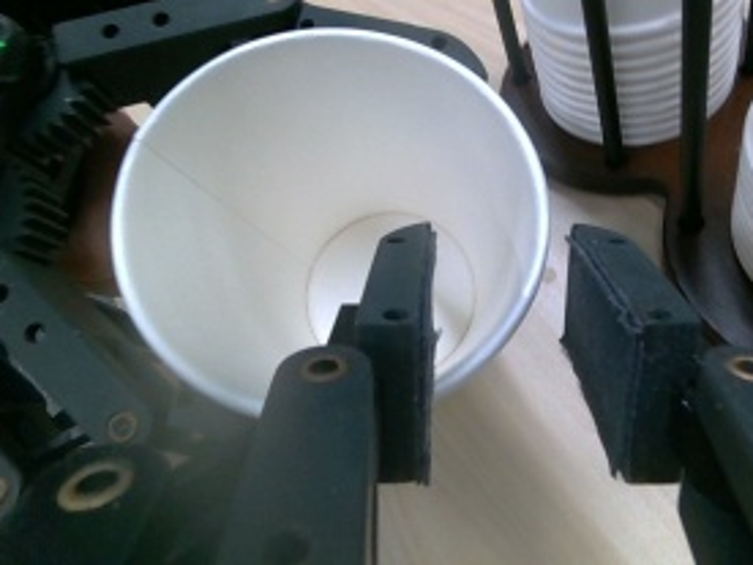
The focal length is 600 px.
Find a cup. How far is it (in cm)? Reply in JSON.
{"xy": [326, 200], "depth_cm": 14.8}
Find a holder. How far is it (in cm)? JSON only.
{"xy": [748, 307], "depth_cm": 17.6}
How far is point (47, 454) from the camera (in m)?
0.098
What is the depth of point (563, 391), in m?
0.189
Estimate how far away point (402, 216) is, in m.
0.159
